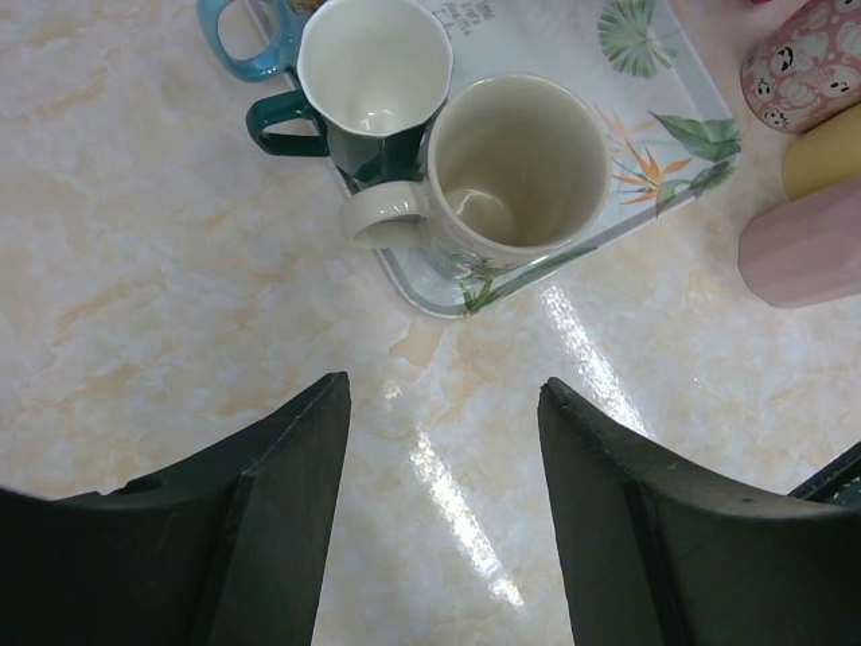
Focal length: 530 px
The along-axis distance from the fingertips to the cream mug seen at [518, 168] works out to 20.6cm.
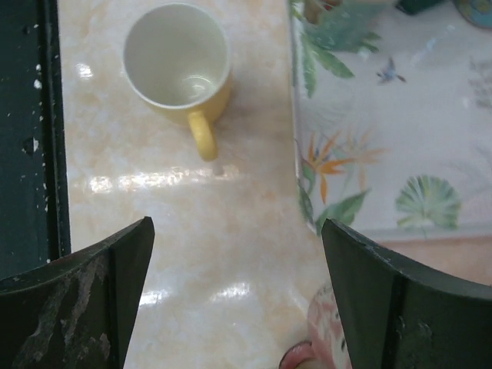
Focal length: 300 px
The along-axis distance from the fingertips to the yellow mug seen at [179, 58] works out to 19.2cm.
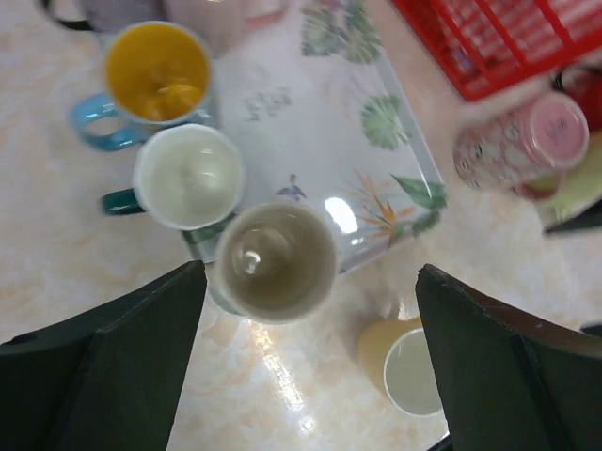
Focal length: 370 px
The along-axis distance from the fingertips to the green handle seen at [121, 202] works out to 11.9cm.
